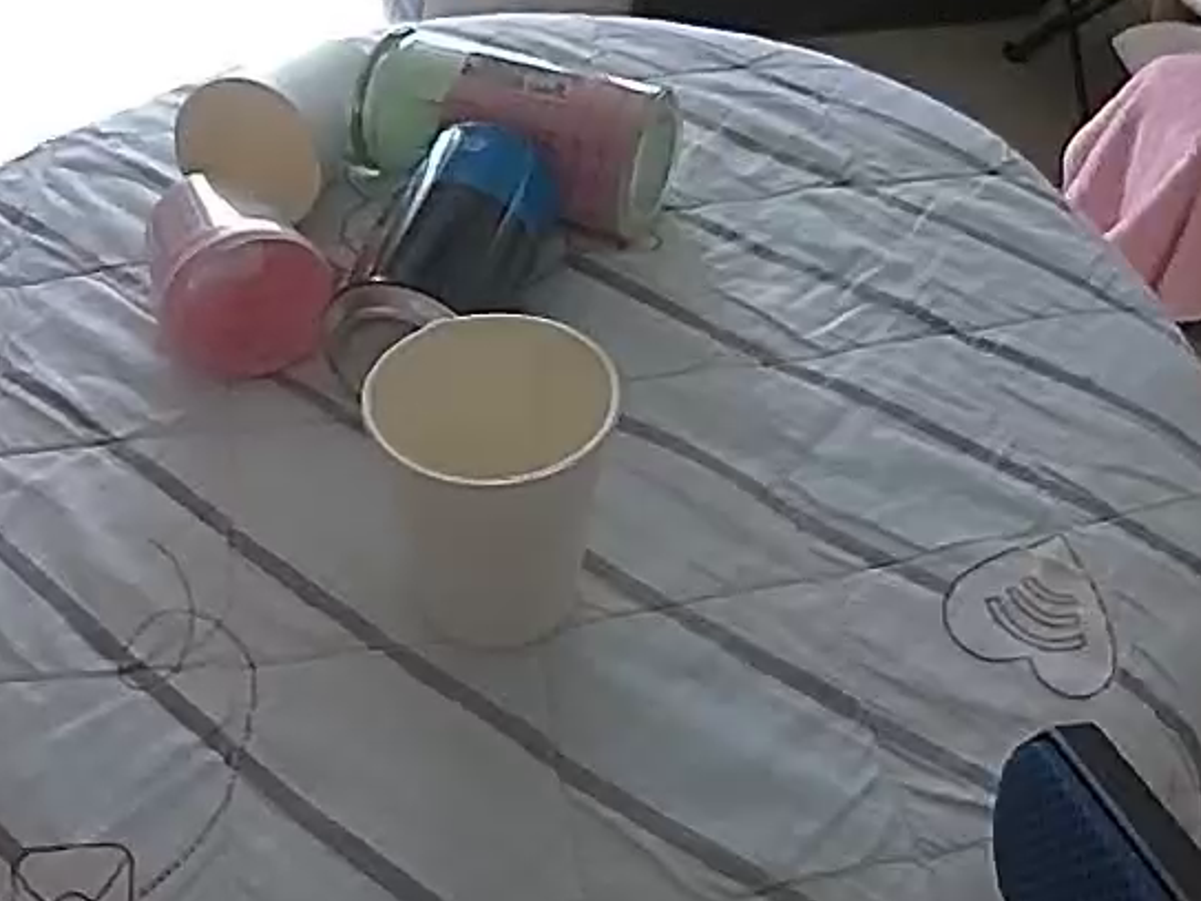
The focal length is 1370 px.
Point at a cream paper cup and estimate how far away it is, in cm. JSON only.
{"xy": [494, 505], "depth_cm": 36.9}
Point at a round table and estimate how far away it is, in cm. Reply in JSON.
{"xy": [677, 837], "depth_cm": 36.4}
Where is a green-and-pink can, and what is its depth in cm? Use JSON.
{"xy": [534, 118], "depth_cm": 55.7}
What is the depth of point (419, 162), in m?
0.543
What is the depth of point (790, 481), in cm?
46.8
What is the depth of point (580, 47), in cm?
70.9
